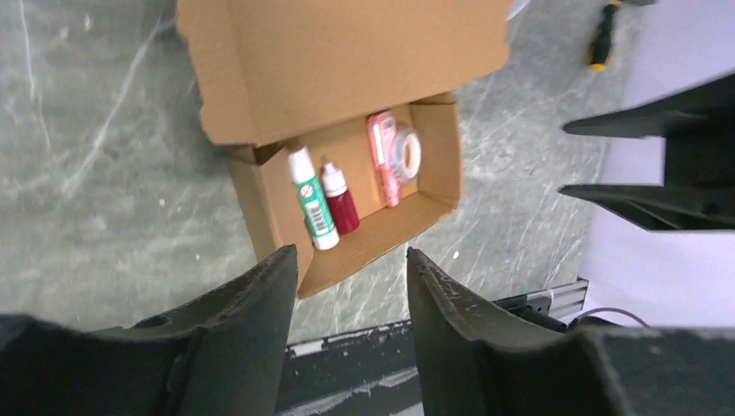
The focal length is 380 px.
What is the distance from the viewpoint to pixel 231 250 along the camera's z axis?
0.268 metres

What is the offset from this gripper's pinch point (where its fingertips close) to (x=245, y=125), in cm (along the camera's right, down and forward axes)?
(-5.6, -6.1, 4.4)

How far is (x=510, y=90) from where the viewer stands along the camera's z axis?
44.7cm

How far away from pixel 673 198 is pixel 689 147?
2.22 inches

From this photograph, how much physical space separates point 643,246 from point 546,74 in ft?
1.439

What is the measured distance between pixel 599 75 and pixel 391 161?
0.488 m

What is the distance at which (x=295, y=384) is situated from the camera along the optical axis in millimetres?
331

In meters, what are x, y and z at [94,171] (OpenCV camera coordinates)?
(-0.152, -0.022, 0.206)

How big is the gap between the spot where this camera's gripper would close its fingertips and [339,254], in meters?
0.150

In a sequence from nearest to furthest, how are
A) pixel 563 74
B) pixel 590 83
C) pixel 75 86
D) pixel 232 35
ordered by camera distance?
pixel 232 35 < pixel 75 86 < pixel 563 74 < pixel 590 83

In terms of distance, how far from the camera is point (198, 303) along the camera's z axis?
0.291 feet

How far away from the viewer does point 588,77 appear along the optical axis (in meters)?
0.580

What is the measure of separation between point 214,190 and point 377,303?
0.662 feet

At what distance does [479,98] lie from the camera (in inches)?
16.24

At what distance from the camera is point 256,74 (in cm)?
19.0

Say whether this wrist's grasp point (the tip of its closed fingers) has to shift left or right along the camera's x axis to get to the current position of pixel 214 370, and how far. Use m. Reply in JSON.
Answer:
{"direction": "left", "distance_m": 0.020}

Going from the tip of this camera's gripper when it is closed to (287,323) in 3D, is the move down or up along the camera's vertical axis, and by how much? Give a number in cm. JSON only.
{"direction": "down", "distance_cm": 2.0}

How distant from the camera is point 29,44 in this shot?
0.591 feet

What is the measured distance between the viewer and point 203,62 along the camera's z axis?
0.159m

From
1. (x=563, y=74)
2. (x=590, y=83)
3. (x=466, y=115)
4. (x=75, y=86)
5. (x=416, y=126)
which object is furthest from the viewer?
(x=590, y=83)

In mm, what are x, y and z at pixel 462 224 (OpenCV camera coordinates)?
(114, 16, 443)

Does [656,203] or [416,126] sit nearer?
[656,203]

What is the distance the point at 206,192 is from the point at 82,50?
0.327 ft

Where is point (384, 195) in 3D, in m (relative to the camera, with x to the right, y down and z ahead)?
(0.016, -0.014, 0.345)

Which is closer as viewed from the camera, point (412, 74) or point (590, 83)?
point (412, 74)

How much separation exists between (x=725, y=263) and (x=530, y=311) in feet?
1.165

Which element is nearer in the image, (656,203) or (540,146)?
(656,203)
